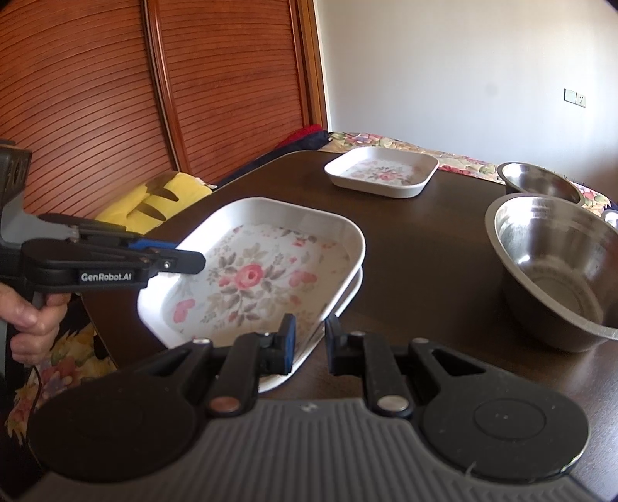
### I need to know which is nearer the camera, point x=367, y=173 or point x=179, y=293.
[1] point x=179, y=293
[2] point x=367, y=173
[1] point x=179, y=293

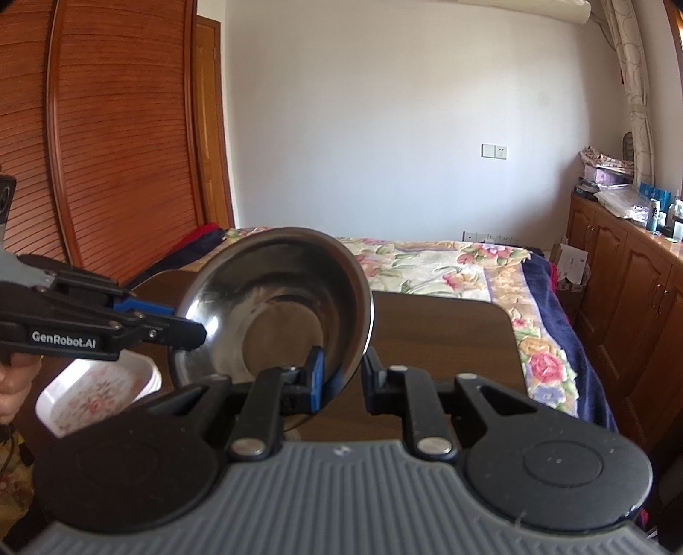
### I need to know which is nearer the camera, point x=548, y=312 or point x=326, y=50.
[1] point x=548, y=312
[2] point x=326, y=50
[1] point x=548, y=312

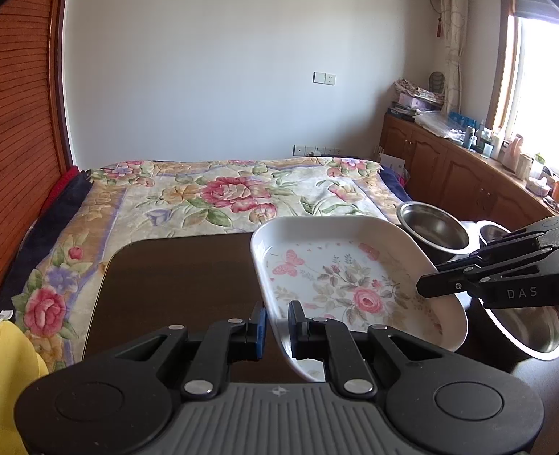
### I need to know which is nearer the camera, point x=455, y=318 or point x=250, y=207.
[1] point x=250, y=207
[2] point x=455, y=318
[2] point x=455, y=318

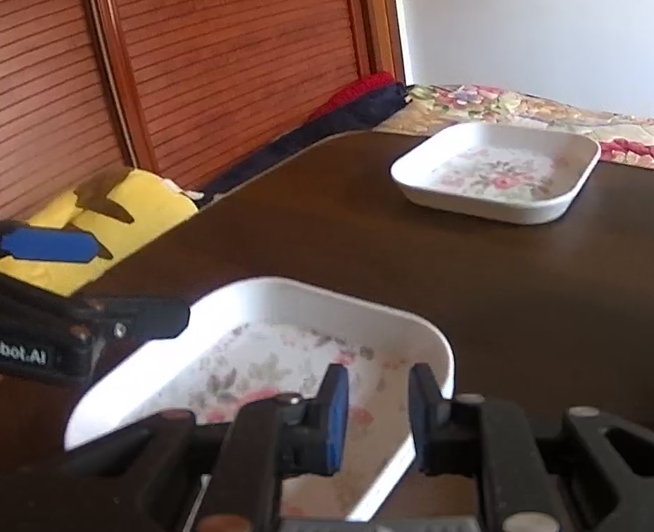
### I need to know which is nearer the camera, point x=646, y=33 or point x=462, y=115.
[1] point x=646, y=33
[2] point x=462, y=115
[2] point x=462, y=115

